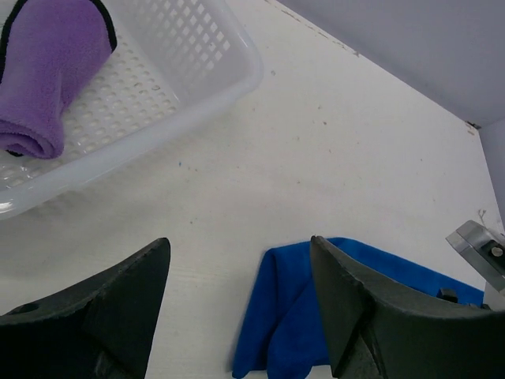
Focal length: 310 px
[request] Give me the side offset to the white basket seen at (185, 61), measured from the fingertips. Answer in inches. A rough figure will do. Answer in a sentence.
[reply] Relative to the jaws, the side-to-side position of the white basket seen at (185, 61) is 3 inches left.
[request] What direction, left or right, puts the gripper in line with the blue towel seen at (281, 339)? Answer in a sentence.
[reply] To grasp the blue towel seen at (281, 339), the jaws have to slide right.
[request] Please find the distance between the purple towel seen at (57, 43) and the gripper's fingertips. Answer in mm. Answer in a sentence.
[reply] From the end effector fingertips to the purple towel seen at (57, 43) it is 216 millimetres.
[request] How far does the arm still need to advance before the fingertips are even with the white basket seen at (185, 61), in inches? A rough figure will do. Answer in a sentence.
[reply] Projected onto the approach axis, the distance from the fingertips to the white basket seen at (185, 61) comes to 9 inches.
